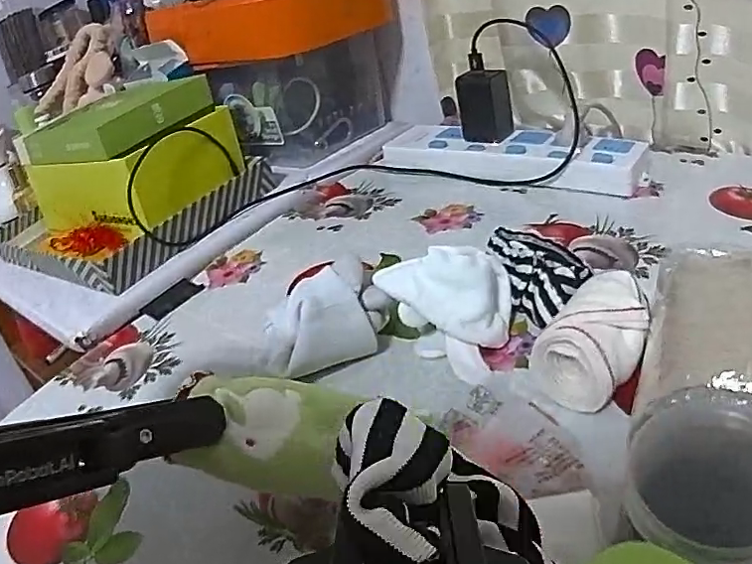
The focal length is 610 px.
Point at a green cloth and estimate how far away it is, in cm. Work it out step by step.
Pixel: (283, 427)
Edge pixels: (253, 490), (277, 378)
Size in the image = √((277 − 253)² + (490 − 378)²) = 115 px
Actual size ≈ 4.7 cm
Distance from the camera = focal length × actual size ÷ size in the image = 610 × 4.7 ÷ 115 = 24.9 cm
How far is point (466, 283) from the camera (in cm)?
33.4
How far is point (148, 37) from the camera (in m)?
0.67
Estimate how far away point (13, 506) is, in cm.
13.0
